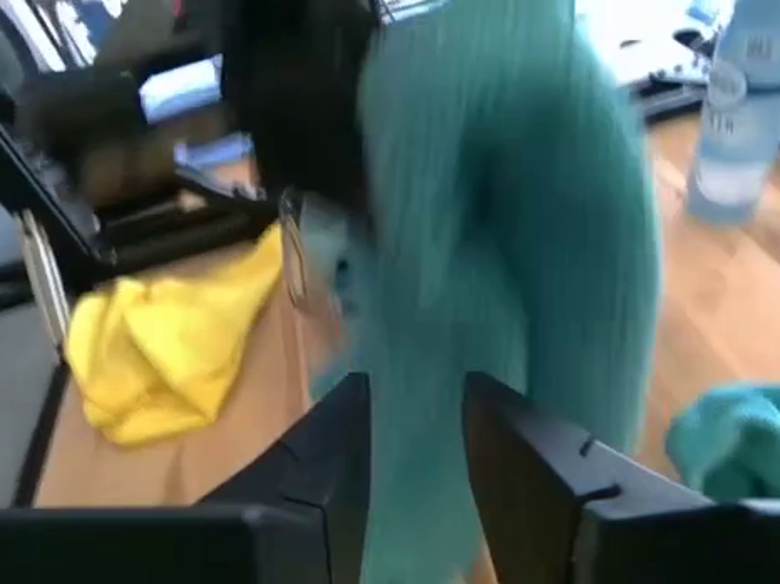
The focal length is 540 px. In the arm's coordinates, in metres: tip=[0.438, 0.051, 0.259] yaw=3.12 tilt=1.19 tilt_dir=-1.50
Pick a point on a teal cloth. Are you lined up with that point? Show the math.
Teal cloth: at (769, 440)
Spot straight below the gripper: below the image
Error right in the image ≈ 0.157 m
Error up in the image ≈ 0.090 m
Image right, in the arm's axes = (cos(yaw), sin(yaw)) = (cos(3.12), sin(3.12)) = (-1.000, 0.022)
Image up, in the arm's axes = (-sin(yaw), cos(yaw)) = (-0.022, -1.000)
Move = error right · image right + error up · image up = 0.157 · (-1.000, 0.022) + 0.090 · (-0.022, -1.000) = (-0.159, -0.087) m
New position = tip + move = (0.438, 0.051) + (-0.159, -0.087) = (0.279, -0.036) m
Distance to move = √((-0.159)² + (-0.087)²) = 0.181 m
Lined up (within 0.02 m)? 0.181 ≥ 0.02, so no
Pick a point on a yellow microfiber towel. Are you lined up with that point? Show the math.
Yellow microfiber towel: at (158, 332)
Spot straight below the gripper: below the image
Error right in the image ≈ -0.260 m
Error up in the image ≈ 0.274 m
Image right, in the arm's axes = (cos(yaw), sin(yaw)) = (cos(3.12), sin(3.12)) = (-1.000, 0.022)
Image up, in the arm's axes = (-sin(yaw), cos(yaw)) = (-0.022, -1.000)
Move = error right · image right + error up · image up = -0.260 · (-1.000, 0.022) + 0.274 · (-0.022, -1.000) = (0.254, -0.280) m
New position = tip + move = (0.438, 0.051) + (0.254, -0.280) = (0.692, -0.229) m
Distance to move = √(0.254² + (-0.280)²) = 0.378 m
Lined up (within 0.02 m)? 0.378 ≥ 0.02, so no
